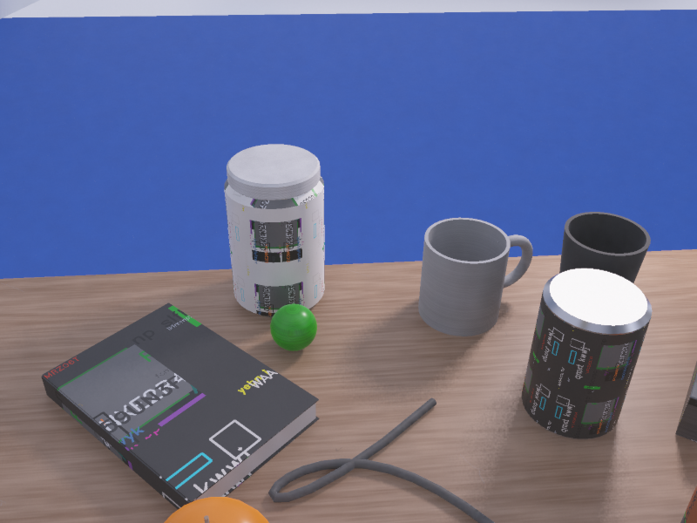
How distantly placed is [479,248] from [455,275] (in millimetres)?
71

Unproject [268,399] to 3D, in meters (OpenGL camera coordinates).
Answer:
(-0.060, -0.103, -0.540)

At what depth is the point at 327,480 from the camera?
499mm

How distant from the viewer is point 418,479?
500mm

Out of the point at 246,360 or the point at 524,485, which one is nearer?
the point at 524,485

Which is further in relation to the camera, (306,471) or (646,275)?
(646,275)

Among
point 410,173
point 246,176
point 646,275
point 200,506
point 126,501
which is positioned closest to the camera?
point 200,506

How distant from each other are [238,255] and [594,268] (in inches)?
11.57

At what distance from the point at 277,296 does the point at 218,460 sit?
0.586ft

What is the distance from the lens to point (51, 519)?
1.563 ft

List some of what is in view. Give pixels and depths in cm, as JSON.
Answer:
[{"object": "book", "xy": [181, 404], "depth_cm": 53.4}, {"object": "jar", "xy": [275, 227], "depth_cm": 59.4}, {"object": "ball", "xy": [294, 327], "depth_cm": 59.2}]

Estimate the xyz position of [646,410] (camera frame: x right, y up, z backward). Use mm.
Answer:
(234, -117, -566)

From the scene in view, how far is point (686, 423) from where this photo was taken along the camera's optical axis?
0.534m

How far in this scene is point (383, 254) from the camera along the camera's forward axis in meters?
2.433

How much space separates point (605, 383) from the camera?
1.649ft

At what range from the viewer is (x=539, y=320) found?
1.699 ft

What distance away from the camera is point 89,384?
0.550 m

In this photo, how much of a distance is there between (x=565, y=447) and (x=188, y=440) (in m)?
0.275
